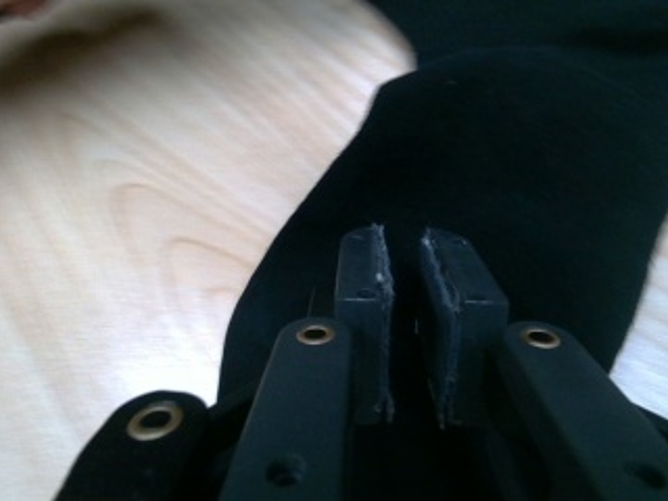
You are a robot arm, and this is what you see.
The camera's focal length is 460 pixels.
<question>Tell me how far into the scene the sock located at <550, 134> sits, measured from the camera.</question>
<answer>Maybe 108 mm.</answer>
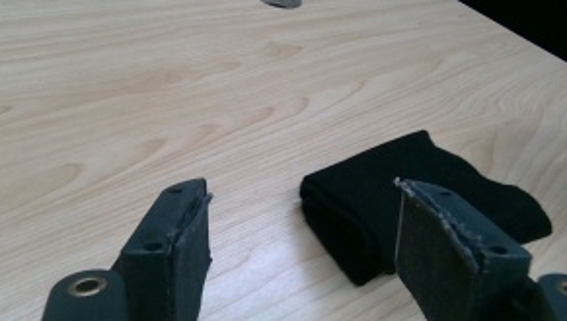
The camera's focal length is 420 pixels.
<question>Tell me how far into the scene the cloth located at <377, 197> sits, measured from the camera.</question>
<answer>Maybe 215 mm.</answer>
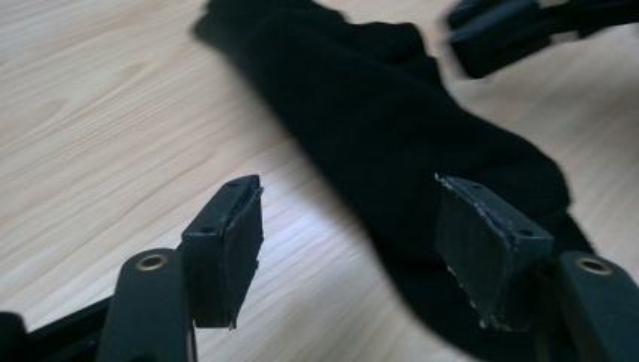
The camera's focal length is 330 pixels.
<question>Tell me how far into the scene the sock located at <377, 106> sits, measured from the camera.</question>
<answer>Maybe 162 mm.</answer>
